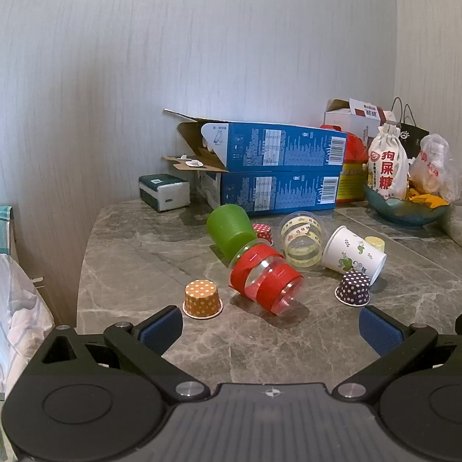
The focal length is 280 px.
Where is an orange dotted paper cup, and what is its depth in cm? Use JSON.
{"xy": [201, 303], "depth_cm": 29.7}
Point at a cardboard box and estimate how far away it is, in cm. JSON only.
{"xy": [360, 118], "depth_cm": 80.0}
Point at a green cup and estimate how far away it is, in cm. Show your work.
Location: (230, 229)
Endpoints: (214, 241), (248, 216)
Apparent span = sqrt((248 - 214)^2 + (241 - 216)^2) = 42 px
True span ≈ 6.6 cm
Distance from the camera = focal length * true span / apparent span = 280 * 6.6 / 42 = 44.0 cm
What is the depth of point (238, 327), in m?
0.295
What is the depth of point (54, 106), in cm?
46.3
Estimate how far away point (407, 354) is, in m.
0.074
